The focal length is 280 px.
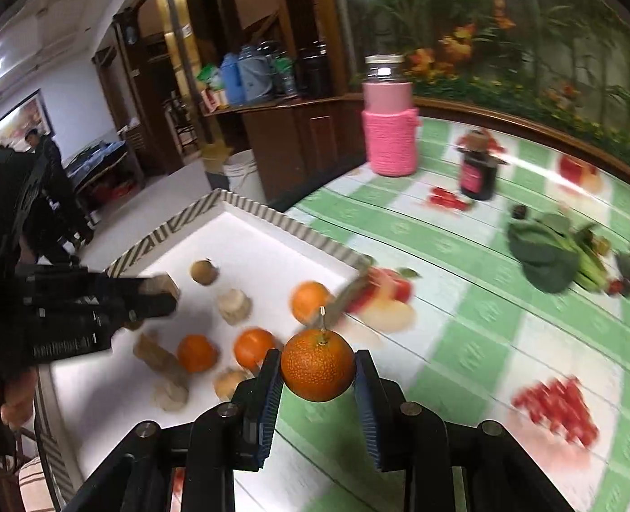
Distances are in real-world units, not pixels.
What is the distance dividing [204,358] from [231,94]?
1692 millimetres

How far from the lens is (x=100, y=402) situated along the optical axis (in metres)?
0.17

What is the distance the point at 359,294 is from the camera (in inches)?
9.32

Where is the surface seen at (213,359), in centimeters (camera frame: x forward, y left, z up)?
(19.4, 8.0, -7.8)

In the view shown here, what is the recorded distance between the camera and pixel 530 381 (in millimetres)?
145

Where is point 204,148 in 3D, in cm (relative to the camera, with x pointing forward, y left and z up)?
(207.0, 91.5, 91.4)

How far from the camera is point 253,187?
1830 millimetres

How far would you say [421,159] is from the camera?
44.6 cm

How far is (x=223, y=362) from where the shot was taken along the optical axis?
0.20m

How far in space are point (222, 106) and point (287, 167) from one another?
67.4 cm

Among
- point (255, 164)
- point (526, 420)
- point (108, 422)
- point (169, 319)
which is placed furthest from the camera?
point (255, 164)

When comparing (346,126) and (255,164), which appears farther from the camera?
(255,164)

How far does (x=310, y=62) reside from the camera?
1.10 m

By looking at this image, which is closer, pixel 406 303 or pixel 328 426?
pixel 328 426

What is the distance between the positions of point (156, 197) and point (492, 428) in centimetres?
320.0

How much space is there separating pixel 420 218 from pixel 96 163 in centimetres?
370.4

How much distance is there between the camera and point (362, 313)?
22.3 cm

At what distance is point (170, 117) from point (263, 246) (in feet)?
14.61

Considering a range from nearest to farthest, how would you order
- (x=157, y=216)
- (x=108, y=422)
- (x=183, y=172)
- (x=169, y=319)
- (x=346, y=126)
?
(x=108, y=422) → (x=169, y=319) → (x=346, y=126) → (x=157, y=216) → (x=183, y=172)

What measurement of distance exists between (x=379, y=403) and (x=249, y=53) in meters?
1.62

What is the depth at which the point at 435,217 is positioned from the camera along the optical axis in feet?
1.01

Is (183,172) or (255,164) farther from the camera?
(183,172)

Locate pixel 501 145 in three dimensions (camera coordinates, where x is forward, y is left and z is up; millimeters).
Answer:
(374, -318, 202)
